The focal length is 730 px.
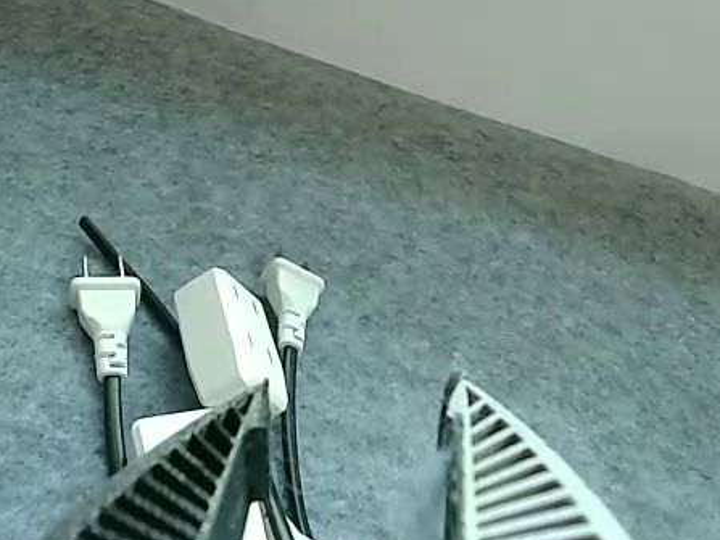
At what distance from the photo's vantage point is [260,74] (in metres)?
0.40

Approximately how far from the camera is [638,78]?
1.394 ft

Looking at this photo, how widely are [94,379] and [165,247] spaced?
7.1cm

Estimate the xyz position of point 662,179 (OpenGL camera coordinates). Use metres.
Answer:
(0.181, 0.054, -0.457)

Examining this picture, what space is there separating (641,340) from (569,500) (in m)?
0.24

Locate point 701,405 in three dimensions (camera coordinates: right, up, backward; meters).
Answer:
(0.141, -0.056, -0.311)

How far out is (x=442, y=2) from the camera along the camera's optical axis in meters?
0.41

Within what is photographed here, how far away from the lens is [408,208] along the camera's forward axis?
35.1cm

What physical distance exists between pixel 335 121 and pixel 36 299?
20.0 cm

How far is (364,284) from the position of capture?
0.983 feet

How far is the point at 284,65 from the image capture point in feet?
1.37

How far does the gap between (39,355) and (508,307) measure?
0.19 m

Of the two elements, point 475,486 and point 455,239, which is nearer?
point 475,486

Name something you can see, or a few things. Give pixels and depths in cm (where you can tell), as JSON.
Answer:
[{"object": "black cord", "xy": [289, 481]}, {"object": "flanking plug", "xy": [107, 308], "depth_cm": 23.0}, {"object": "socket block", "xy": [224, 332], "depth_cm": 21.9}]

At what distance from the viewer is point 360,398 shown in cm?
25.2

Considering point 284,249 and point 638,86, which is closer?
point 284,249

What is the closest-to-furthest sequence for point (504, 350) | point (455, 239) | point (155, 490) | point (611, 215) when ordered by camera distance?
point (155, 490) → point (504, 350) → point (455, 239) → point (611, 215)

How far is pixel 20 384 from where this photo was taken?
21.2 cm
